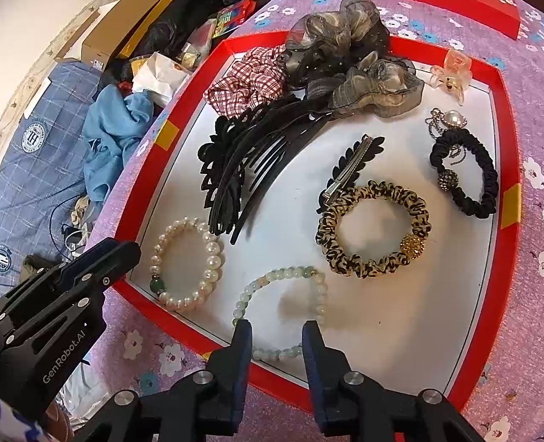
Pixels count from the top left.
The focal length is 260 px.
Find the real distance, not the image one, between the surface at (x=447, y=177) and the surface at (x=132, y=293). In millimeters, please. approximately 242 mm
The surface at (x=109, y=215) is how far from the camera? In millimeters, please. approximately 244 mm
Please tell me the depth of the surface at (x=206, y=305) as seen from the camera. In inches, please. approximately 6.6 in
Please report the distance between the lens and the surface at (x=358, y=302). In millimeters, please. approximately 134 mm
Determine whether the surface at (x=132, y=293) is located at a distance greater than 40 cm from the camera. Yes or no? no
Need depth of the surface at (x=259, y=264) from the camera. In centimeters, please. approximately 16.2 cm
